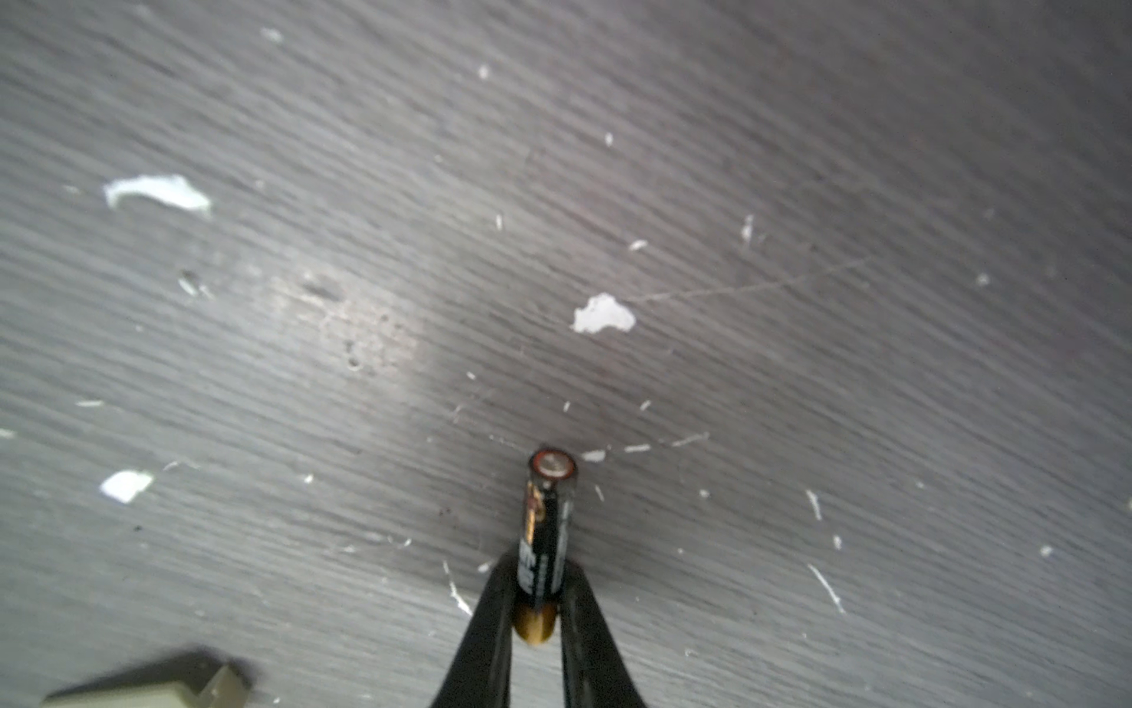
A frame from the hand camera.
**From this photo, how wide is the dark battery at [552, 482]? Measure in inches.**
Around 0.4 inches.

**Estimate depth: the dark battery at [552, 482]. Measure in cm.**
Around 7.8 centimeters.

